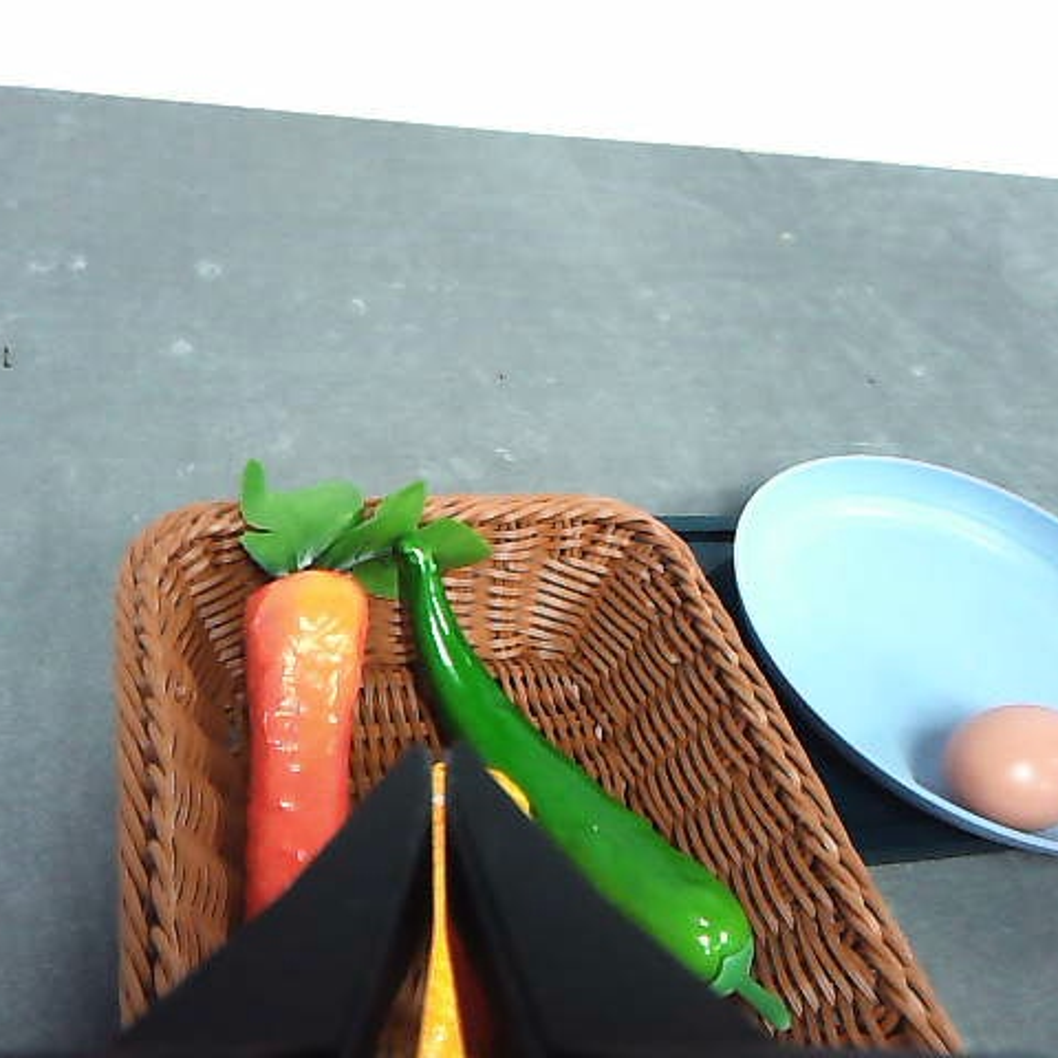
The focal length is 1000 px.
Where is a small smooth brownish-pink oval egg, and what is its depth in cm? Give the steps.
Pixel: (1019, 765)
Edge pixels: (1021, 706), (1021, 827)
Apparent size = 827 - 706 = 121 px
Physical size ≈ 4.4 cm
Depth = focal length · physical size / apparent size = 1000 · 4.4 / 121 = 36.4 cm
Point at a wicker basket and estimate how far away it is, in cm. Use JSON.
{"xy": [591, 611], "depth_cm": 37.8}
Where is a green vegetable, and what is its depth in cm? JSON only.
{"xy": [660, 887], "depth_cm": 28.9}
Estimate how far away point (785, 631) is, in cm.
42.9
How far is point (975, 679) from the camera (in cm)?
43.2
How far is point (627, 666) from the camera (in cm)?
36.6
